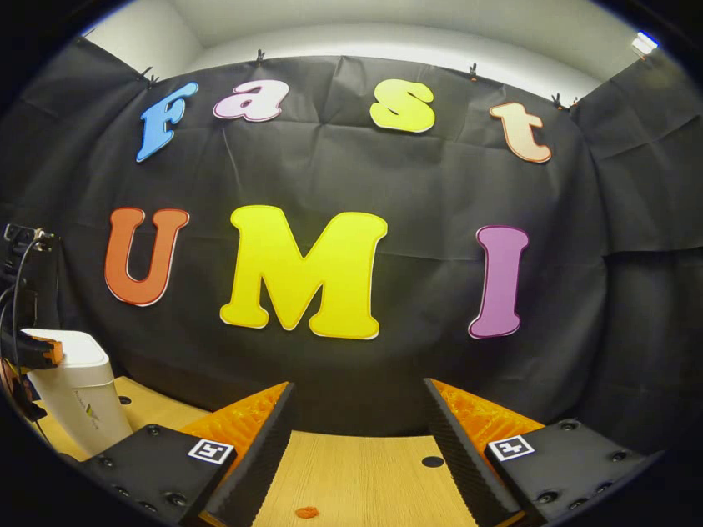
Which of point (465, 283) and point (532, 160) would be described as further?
point (532, 160)

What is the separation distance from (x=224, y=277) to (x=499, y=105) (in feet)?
3.46

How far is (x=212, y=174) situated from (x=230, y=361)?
538 millimetres

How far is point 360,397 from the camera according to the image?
1.806 ft

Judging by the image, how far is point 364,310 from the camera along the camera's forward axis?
0.55m

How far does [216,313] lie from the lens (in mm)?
553

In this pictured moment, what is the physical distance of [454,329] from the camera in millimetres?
545

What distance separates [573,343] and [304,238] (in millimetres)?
794

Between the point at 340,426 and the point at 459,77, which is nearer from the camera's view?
the point at 340,426

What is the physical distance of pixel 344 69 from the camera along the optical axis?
2.183ft

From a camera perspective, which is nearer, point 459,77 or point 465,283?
point 465,283

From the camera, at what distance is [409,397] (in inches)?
21.75

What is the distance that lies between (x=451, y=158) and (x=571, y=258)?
0.47m

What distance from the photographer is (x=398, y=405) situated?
1.822 feet

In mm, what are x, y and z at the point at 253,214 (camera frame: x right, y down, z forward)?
(-228, -129, 583)

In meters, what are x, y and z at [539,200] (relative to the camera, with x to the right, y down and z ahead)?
(0.521, -0.202, 0.590)

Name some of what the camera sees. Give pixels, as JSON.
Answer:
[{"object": "wooden table", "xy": [359, 490]}]

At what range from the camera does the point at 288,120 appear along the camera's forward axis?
0.63 metres
